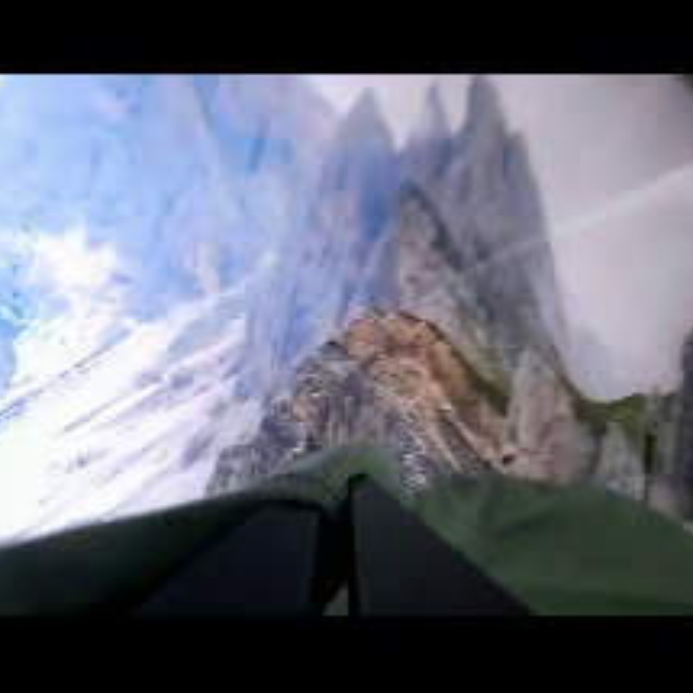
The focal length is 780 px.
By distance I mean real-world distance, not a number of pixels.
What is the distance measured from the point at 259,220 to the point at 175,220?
0.208 ft

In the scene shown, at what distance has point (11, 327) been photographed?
0.404 metres

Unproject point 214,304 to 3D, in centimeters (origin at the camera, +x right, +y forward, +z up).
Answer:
(-8.3, 48.6, 2.6)

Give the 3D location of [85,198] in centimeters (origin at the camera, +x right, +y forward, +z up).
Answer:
(-14.8, 43.5, 8.4)

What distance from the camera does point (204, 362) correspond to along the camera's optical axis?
47.7cm

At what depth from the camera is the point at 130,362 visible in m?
0.446

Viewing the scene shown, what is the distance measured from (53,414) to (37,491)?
42mm

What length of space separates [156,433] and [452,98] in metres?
0.391

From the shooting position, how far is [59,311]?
0.421 m

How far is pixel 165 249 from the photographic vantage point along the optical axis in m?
0.467

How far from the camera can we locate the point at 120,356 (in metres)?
0.442

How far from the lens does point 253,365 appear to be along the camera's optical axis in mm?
500

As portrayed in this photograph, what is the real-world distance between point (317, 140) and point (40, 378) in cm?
26.2

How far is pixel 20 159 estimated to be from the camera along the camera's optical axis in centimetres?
41.3

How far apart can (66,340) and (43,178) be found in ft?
0.292

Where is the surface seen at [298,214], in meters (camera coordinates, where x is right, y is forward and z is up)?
(-0.034, 0.537, 0.092)

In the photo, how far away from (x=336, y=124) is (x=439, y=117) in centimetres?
11.9

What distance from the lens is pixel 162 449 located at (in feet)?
1.487
